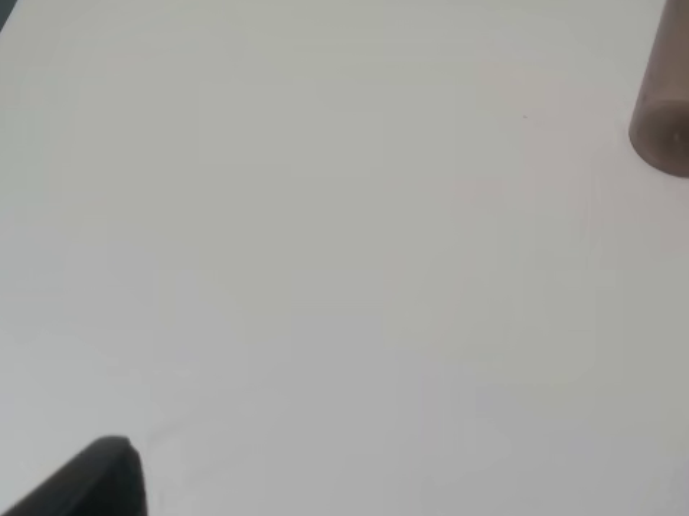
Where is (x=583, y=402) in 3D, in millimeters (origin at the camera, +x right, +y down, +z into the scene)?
(108, 65, 394)

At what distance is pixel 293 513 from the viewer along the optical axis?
14.31 inches

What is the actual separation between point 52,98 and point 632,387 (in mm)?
372

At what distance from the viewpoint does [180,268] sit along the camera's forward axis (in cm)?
45.1

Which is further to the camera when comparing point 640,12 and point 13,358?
point 640,12

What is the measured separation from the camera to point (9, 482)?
0.376m

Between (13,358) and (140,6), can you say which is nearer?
(13,358)

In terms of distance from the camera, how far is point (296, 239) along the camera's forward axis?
1.520 feet

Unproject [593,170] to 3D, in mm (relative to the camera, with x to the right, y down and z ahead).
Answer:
(142, -50, 495)

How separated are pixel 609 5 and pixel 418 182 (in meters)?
0.219

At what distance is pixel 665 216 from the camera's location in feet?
1.545

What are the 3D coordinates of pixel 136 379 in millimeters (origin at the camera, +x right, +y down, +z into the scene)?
(-95, 56, 408)

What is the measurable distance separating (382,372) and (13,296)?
18.7cm

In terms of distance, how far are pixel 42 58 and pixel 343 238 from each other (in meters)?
0.243

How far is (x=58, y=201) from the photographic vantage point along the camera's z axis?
48.4 cm

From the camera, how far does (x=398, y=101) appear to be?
1.753ft

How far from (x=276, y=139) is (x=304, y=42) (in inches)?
3.65

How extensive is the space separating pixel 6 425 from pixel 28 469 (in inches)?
1.03

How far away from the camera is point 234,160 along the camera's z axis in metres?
0.503

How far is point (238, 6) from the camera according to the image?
0.597m
